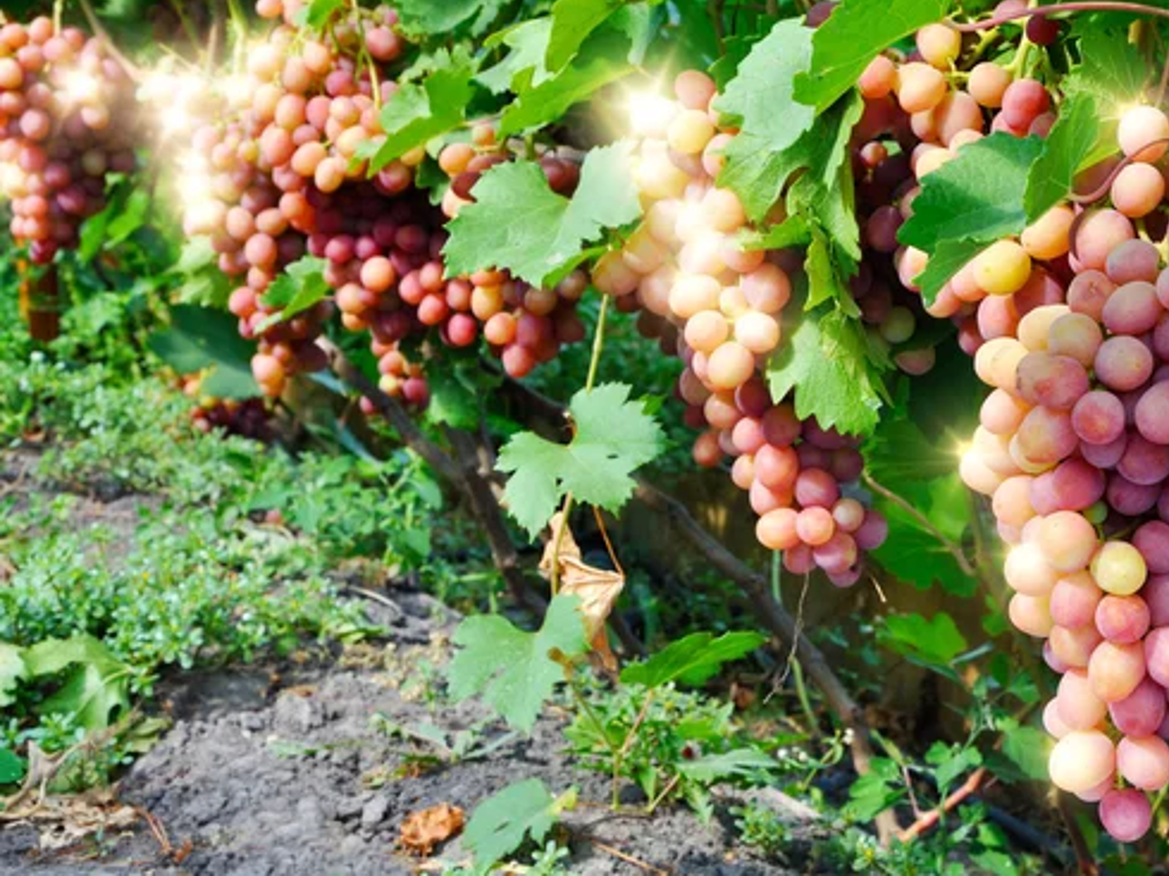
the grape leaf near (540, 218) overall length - 10.0 cm
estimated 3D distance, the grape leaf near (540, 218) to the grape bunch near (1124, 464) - 35.6 cm
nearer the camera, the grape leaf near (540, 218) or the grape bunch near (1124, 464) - the grape bunch
